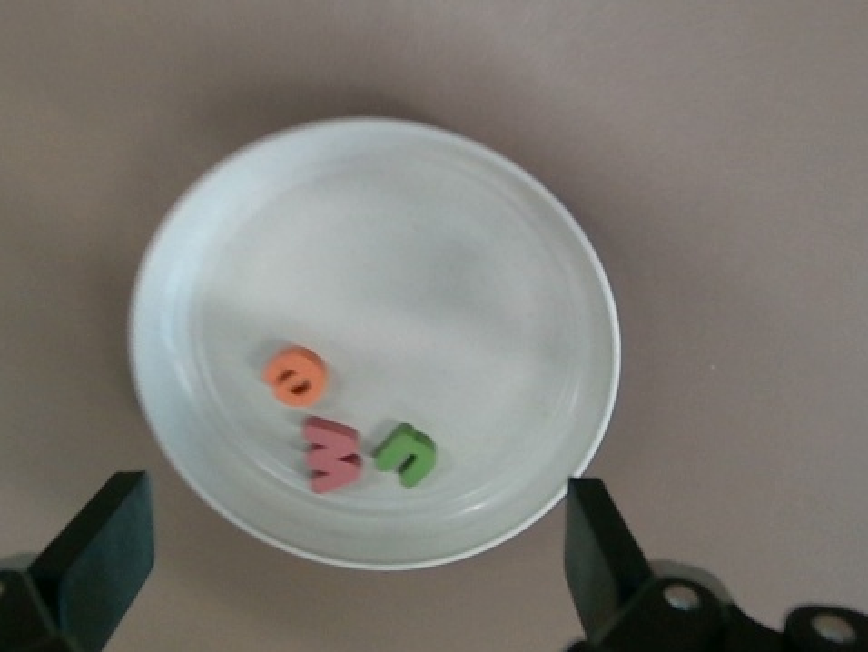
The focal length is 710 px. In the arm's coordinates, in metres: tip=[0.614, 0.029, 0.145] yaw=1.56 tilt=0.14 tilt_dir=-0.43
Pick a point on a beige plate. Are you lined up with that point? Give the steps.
Beige plate: pixel (409, 249)
Going straight down, the gripper lands at: (401, 295)
Offset right in the picture ≈ 0.004 m
Offset up in the picture ≈ 0.020 m
Picture right, in the arm's axes = (cos(yaw), sin(yaw)) = (cos(1.56), sin(1.56)) = (0.011, 1.000)
Picture up, in the arm's axes = (-sin(yaw), cos(yaw)) = (-1.000, 0.011)
Move = offset right * picture right + offset up * picture up = 0.004 * (0.011, 1.000) + 0.020 * (-1.000, 0.011) = (-0.020, 0.004) m
New position = tip + move = (0.614, 0.029) + (-0.020, 0.004) = (0.594, 0.033) m
Distance to move = sqrt((-0.020)^2 + 0.004^2) = 0.02040 m
Lined up (within 0.02 m)? 0.02040 >= 0.02, so no
